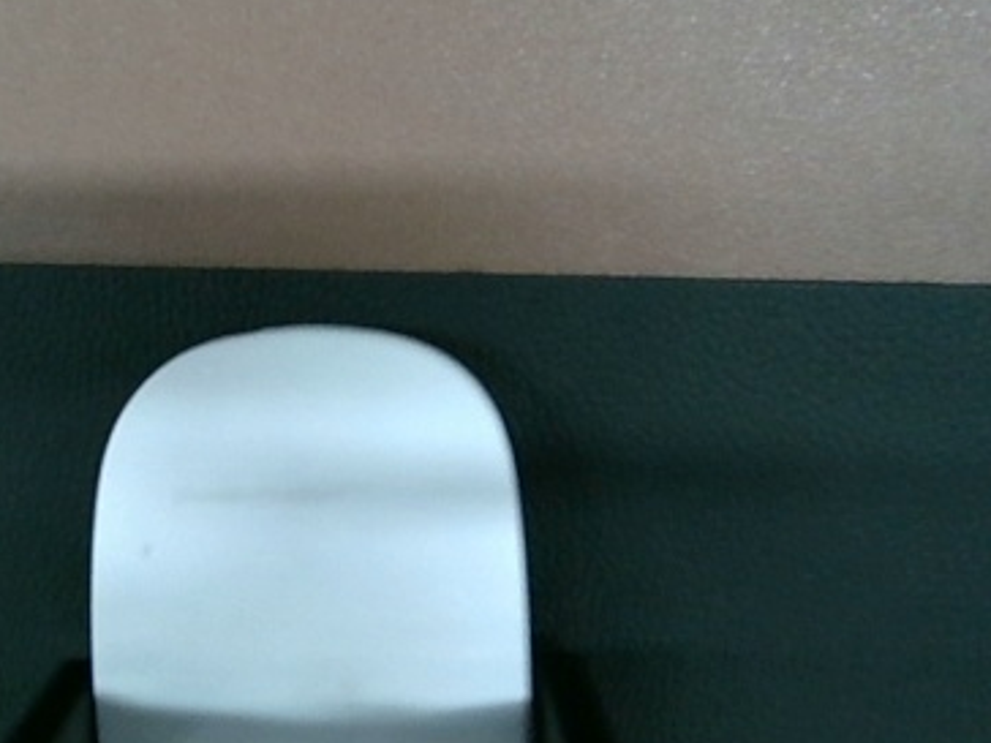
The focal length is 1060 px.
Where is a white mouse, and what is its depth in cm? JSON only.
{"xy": [309, 591], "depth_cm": 13.7}
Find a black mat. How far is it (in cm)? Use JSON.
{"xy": [875, 483], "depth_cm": 15.0}
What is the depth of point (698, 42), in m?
0.14
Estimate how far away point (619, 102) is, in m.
0.14
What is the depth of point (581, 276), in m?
0.15
